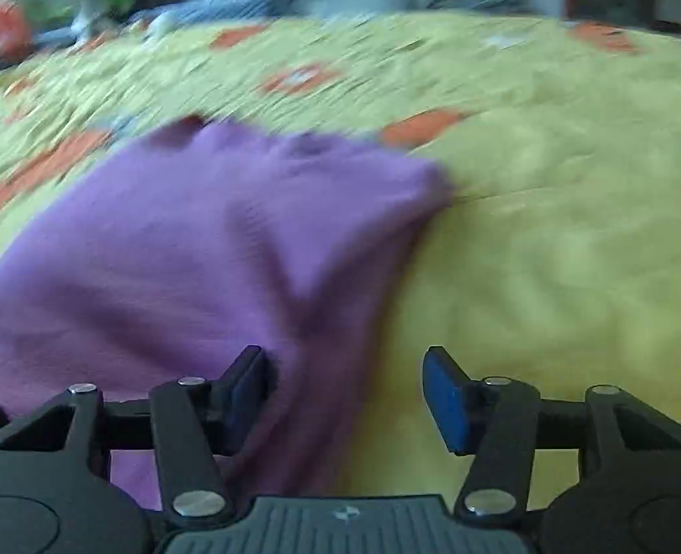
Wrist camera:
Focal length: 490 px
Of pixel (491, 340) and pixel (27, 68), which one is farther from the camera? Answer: It's pixel (27, 68).
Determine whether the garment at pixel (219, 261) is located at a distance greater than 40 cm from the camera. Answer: nope
